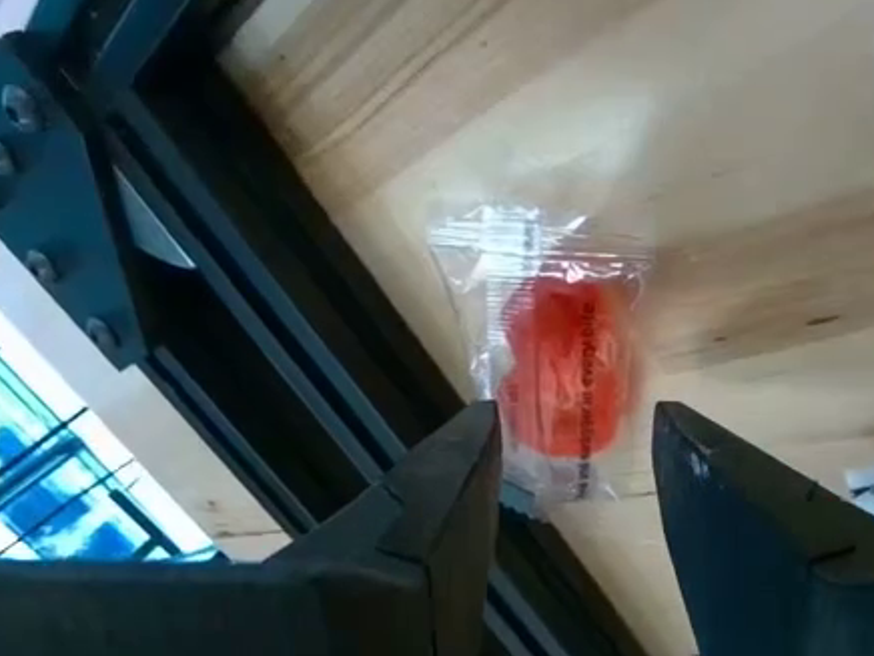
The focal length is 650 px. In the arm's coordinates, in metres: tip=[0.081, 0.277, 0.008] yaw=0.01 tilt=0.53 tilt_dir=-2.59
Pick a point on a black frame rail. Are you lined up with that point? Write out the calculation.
Black frame rail: at (115, 153)
Spot straight below the gripper: (613, 387)
Gap right in the image ≈ -0.100 m
Gap up in the image ≈ 0.034 m
Image right, in the arm's axes = (cos(yaw), sin(yaw)) = (cos(0.01), sin(0.01)) = (1.000, 0.010)
Image up, in the arm's axes = (-sin(yaw), cos(yaw)) = (-0.010, 1.000)
Move = gap right × image right + gap up × image up = -0.100 × (1.000, 0.010) + 0.034 × (-0.010, 1.000) = (-0.100, 0.033) m
Target = tip + move = (0.081, 0.277) + (-0.100, 0.033) = (-0.019, 0.310) m
Distance to move = √((-0.100)² + 0.033²) = 0.105 m
Lined up (within 0.02 m)? 0.105 ≥ 0.02, so no
